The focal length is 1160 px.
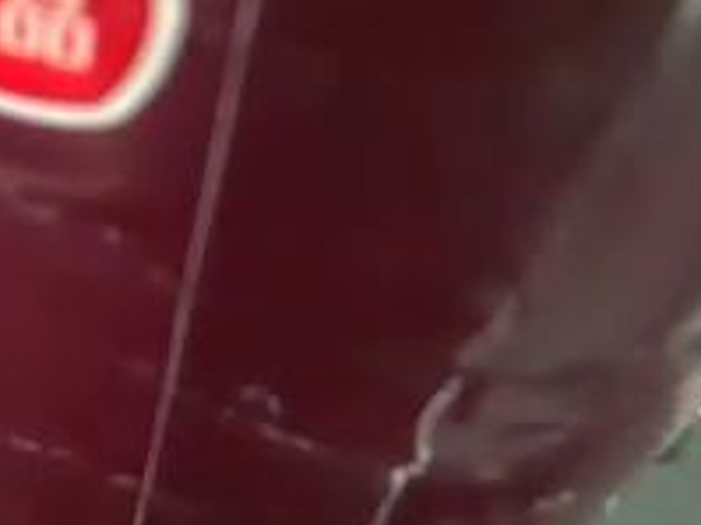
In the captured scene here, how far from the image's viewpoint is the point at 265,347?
49 mm

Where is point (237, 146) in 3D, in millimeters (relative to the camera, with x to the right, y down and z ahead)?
(-4, -4, 41)

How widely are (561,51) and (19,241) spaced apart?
21 millimetres

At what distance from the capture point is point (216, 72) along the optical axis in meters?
0.038

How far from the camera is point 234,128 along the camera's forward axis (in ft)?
0.131

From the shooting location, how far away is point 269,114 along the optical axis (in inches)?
1.56

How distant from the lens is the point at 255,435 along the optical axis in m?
0.054

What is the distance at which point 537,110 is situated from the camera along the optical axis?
4.1 cm

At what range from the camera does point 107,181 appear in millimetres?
42

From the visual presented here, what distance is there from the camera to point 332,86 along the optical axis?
39mm

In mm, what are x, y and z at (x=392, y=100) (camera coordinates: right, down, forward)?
(1, -5, 40)

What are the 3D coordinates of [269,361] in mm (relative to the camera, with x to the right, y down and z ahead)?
(-4, 4, 50)

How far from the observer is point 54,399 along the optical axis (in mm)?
52
